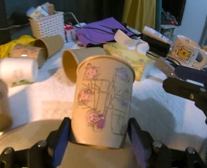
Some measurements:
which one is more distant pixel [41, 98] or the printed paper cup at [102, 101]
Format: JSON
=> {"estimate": "pixel [41, 98]"}
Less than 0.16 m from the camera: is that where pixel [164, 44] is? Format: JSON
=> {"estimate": false}
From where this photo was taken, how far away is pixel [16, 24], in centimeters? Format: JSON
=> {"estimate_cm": 36.9}
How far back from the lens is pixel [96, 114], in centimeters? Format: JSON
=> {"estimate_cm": 9.6}
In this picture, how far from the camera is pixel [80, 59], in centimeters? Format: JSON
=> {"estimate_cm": 21.7}
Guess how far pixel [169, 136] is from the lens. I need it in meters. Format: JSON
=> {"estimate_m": 0.175}
